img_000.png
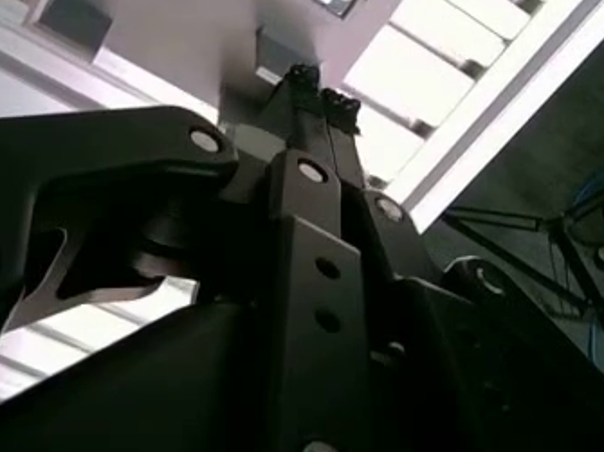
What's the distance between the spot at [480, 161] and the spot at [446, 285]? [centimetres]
Roughly 28.1 cm.

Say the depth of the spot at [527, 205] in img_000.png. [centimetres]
Roughly 146.5 cm.

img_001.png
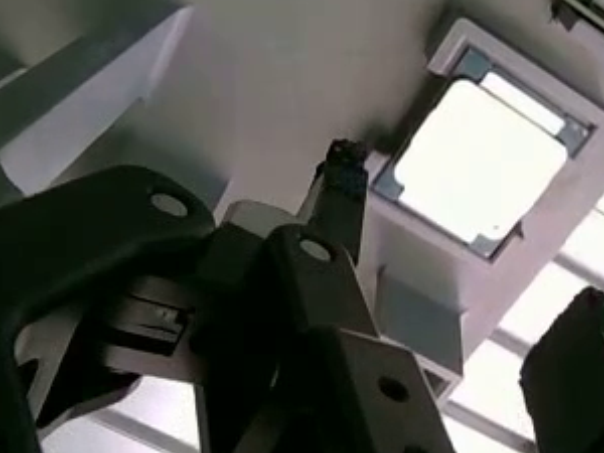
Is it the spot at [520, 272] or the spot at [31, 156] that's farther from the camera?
The spot at [520, 272].

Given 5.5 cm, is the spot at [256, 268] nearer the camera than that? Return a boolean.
False

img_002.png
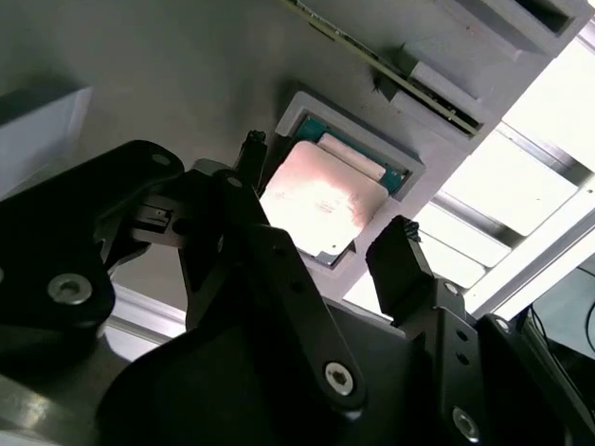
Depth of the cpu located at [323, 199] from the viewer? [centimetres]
Roughly 14.9 cm.

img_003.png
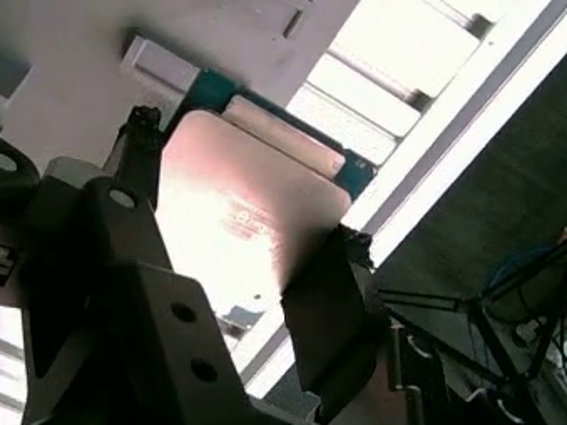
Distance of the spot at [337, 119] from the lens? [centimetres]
Roughly 32.5 cm.

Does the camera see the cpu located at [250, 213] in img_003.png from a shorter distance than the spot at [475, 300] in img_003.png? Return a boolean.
True

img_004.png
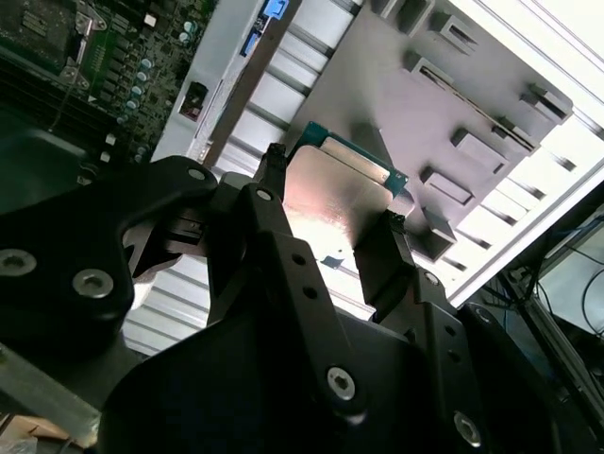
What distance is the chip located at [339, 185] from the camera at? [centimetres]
Roughly 14.2 cm.

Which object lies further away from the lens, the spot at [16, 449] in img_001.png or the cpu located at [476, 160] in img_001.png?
The cpu located at [476, 160] in img_001.png.

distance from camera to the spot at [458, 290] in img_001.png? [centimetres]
Roughly 28.3 cm.

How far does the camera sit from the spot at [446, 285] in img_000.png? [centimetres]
Roughly 11.8 cm.

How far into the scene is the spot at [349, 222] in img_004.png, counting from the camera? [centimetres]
Roughly 14.9 cm.

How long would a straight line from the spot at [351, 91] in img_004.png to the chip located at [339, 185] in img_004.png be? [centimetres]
Roughly 23.4 cm.

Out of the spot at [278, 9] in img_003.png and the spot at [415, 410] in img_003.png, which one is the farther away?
The spot at [278, 9] in img_003.png.

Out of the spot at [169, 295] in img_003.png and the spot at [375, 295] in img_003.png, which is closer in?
The spot at [169, 295] in img_003.png.

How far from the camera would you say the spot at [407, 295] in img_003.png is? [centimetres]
Roughly 130.7 cm.

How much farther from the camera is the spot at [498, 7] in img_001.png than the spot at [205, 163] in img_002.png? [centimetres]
12.1 cm.

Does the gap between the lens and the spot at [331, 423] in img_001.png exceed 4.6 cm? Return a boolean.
True

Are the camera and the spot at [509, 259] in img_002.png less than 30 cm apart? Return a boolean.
True

